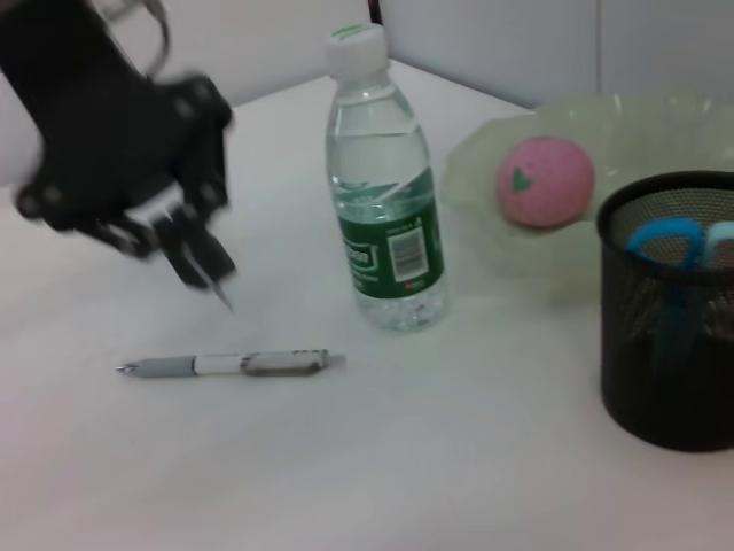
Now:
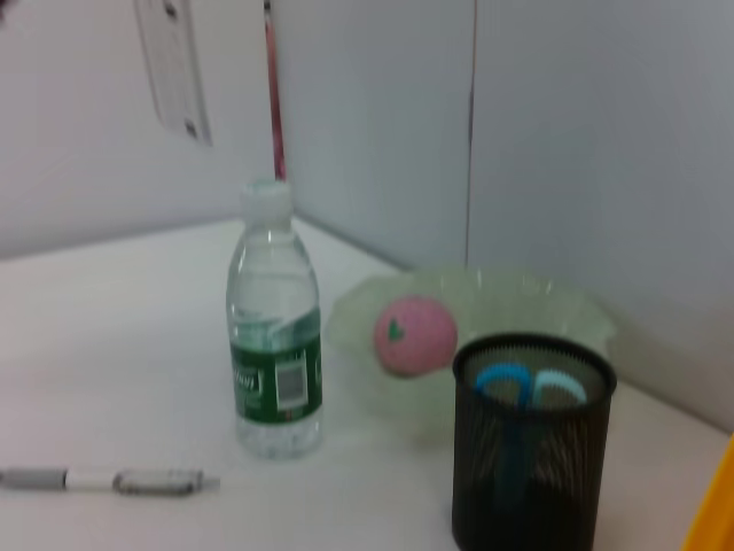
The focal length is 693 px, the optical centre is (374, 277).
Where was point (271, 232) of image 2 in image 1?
[366, 87]
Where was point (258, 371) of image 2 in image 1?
[370, 244]
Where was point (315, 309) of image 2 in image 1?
[426, 170]
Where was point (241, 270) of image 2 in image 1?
[338, 135]
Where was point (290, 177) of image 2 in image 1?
[386, 19]
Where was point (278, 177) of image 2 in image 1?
[373, 19]
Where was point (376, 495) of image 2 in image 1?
[513, 365]
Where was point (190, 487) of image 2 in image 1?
[316, 365]
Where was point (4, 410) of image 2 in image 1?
[131, 299]
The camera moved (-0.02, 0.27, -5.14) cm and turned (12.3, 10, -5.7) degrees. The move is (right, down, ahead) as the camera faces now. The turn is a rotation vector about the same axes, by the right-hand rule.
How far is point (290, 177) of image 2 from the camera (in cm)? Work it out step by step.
Match in image 1: (386, 19)
Lens distortion: small
Corrected for the turn = (386, 19) rotated by (-12.3, -10, 5.7) degrees = (284, 173)
Parallax in x = 284 − 290 = -6 px, too small to triangulate
Depth by eye ≈ 99.6 cm
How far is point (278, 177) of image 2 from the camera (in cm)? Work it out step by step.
Match in image 1: (373, 19)
Lens distortion: small
Corrected for the turn = (373, 19) rotated by (-12.3, -10, 5.7) degrees = (271, 171)
Parallax in x = 271 − 278 = -7 px, too small to triangulate
Depth by eye ≈ 99.7 cm
